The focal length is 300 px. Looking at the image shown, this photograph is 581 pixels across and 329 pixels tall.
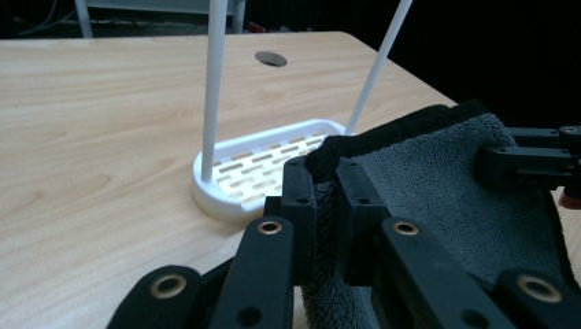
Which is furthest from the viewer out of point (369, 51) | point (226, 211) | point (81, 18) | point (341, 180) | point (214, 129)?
point (81, 18)

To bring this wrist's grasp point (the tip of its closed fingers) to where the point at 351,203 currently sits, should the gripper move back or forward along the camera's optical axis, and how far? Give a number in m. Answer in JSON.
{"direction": "back", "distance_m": 0.034}

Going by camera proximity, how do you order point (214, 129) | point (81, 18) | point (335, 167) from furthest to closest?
point (81, 18), point (214, 129), point (335, 167)

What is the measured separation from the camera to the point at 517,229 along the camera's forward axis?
167mm

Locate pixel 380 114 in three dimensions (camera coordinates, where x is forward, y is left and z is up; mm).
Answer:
(402, -123, 67)

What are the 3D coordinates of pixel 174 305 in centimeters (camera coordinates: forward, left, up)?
(5.3, 2.1, -2.5)

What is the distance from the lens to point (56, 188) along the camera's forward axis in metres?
0.211

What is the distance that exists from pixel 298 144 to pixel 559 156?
0.632 ft

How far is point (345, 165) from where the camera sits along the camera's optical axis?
0.109 metres

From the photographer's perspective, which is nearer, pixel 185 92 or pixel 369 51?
pixel 185 92

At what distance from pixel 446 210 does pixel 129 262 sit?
19.4 centimetres

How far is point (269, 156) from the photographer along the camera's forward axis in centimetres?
27.0

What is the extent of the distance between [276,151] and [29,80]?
248mm

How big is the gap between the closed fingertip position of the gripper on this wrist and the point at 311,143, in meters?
0.190

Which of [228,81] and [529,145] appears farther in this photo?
[228,81]

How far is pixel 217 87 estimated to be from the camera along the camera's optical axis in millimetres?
162

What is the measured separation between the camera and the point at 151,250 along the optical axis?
196 mm

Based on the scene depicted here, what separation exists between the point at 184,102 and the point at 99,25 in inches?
72.18

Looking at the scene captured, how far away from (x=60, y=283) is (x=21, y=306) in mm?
18

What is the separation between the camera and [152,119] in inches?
11.30

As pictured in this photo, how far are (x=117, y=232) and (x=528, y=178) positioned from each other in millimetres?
248

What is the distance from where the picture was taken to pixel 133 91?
0.311 m

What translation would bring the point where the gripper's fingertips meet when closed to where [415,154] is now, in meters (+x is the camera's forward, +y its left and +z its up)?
(0.041, -0.055, 0.012)

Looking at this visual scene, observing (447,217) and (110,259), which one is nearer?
(447,217)

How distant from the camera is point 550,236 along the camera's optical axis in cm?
16.8

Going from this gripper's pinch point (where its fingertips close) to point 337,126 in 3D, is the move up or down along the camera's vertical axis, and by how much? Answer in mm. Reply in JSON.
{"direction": "up", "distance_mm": 45}

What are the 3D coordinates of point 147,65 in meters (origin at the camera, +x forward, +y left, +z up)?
(0.353, 0.170, 0.118)
